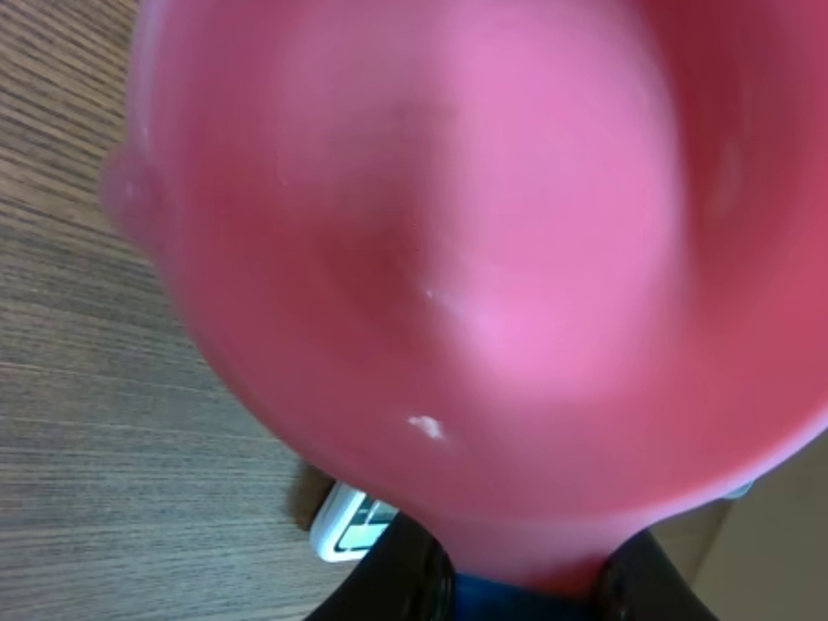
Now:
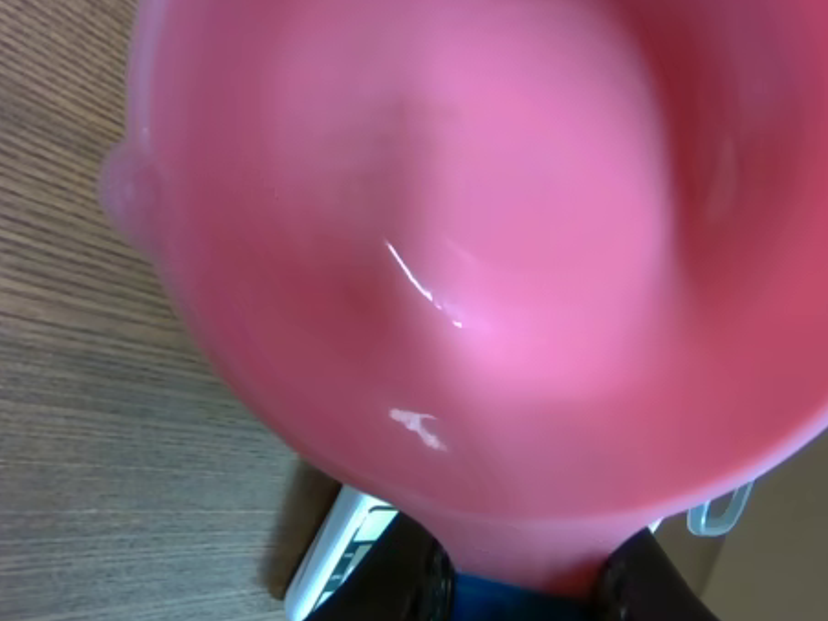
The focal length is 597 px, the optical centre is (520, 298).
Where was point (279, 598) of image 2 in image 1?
[305, 529]
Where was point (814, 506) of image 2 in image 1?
[825, 478]
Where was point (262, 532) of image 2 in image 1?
[291, 461]
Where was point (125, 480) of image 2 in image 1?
[158, 398]
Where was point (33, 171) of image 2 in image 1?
[70, 59]
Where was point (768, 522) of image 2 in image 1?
[777, 491]
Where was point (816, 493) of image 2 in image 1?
out of view
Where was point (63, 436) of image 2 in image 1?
[97, 348]
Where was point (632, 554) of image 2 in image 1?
on the gripper
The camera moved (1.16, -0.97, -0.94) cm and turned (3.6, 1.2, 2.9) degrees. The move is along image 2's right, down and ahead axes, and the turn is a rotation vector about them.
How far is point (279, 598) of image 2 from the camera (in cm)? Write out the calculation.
Match in image 1: (305, 529)
Lens distortion: small
With the camera's turn undone = (305, 529) rotated by (-3.6, -1.2, -2.9) degrees = (298, 587)
Parallax in x = 298 - 279 = 19 px
Pixels from centre = 298 - 520 = -222 px
Depth = (focal length · move right - pixels from centre · move ahead) / parallax = (597 · 1.16 - (-222) · (-0.94)) / 19 = (692.52 - 208.68) / 19 = 483.84 / 19 = 25.5 cm
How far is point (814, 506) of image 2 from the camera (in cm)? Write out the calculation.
Match in image 1: (825, 478)
Lens distortion: small
With the camera's turn undone = (825, 478) rotated by (-3.6, -1.2, -2.9) degrees = (825, 502)
Parallax in x = 825 - 814 = 11 px
Pixels from centre = 825 - 520 = 305 px
Depth = (focal length · move right - pixels from centre · move ahead) / parallax = (597 · 1.16 - 305 · (-0.94)) / 11 = (692.52 - (-286.7)) / 11 = 979.22 / 11 = 89.0 cm
